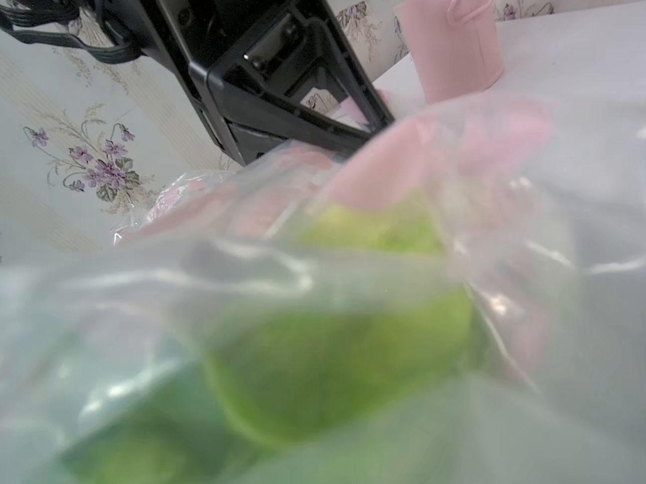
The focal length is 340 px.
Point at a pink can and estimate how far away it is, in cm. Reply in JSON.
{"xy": [452, 31], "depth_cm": 32.7}
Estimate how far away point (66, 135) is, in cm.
45.3
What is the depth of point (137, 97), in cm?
47.5
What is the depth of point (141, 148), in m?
0.50
